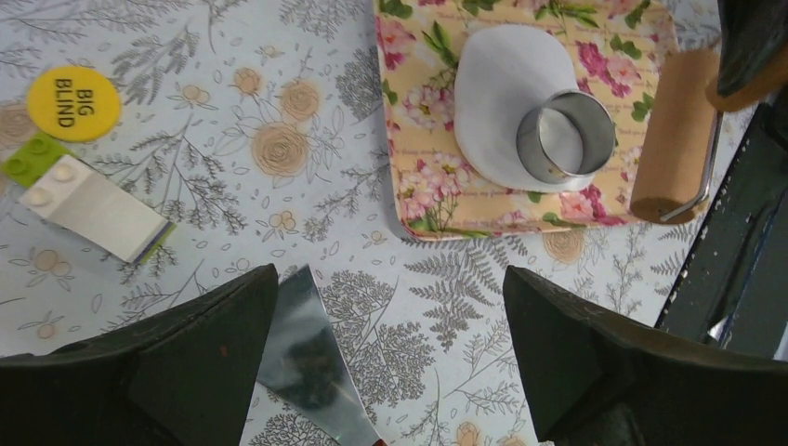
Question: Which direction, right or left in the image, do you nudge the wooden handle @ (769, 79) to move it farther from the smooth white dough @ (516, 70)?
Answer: right

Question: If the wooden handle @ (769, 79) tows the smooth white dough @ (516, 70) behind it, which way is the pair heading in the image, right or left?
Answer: right

